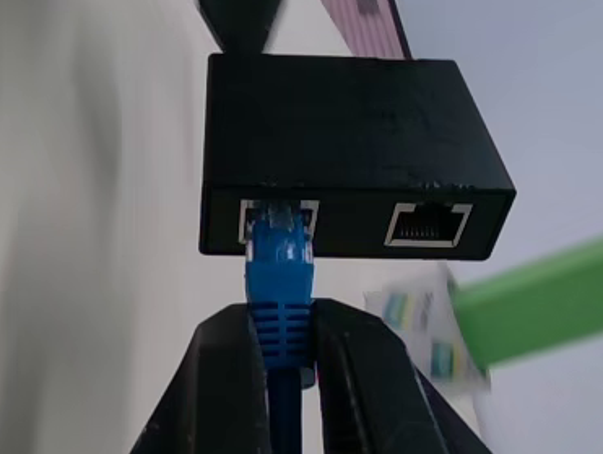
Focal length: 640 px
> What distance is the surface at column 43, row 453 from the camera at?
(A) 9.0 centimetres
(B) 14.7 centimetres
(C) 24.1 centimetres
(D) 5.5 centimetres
B
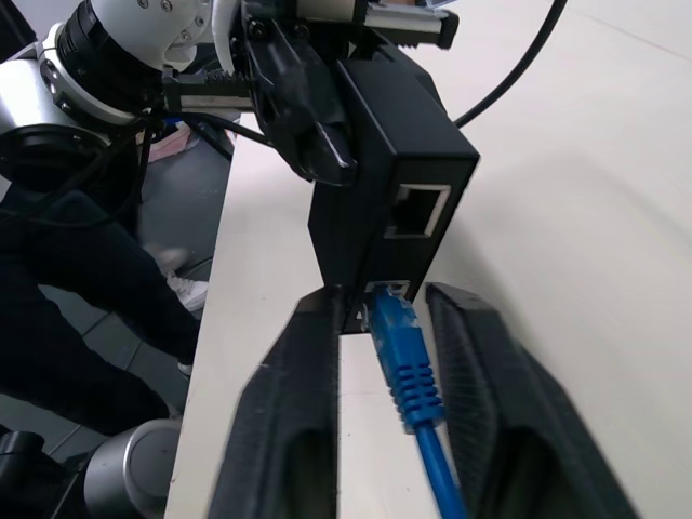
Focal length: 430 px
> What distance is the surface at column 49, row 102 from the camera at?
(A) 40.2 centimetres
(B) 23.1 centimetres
B
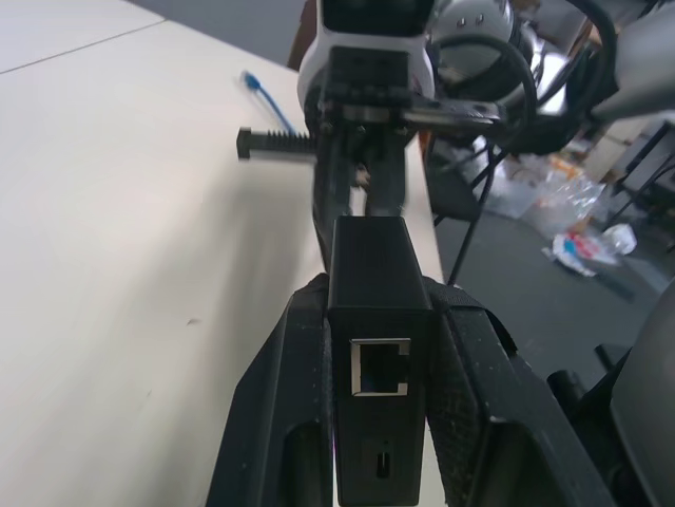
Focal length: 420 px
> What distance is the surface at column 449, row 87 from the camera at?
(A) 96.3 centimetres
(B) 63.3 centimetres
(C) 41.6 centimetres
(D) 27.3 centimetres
D
